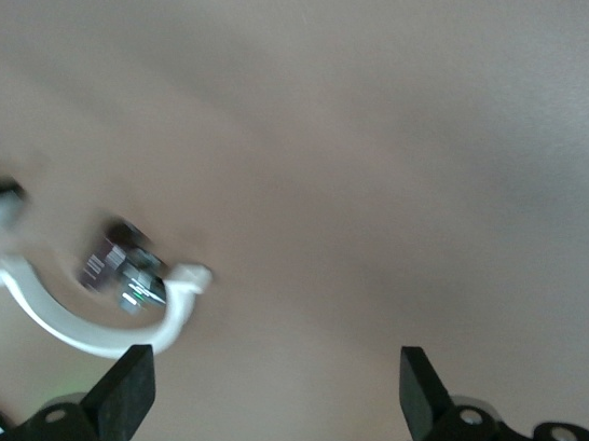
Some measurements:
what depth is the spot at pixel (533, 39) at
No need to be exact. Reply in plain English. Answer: The spot at pixel (533, 39) appears at a camera distance of 23 cm.
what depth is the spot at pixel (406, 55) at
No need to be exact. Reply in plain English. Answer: The spot at pixel (406, 55) appears at a camera distance of 25 cm.
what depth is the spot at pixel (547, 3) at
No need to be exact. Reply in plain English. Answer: The spot at pixel (547, 3) appears at a camera distance of 22 cm.
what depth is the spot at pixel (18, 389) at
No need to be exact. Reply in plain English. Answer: The spot at pixel (18, 389) appears at a camera distance of 48 cm.
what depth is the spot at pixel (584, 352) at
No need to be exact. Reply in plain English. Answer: The spot at pixel (584, 352) appears at a camera distance of 34 cm.
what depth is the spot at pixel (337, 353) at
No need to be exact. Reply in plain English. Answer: The spot at pixel (337, 353) appears at a camera distance of 38 cm.
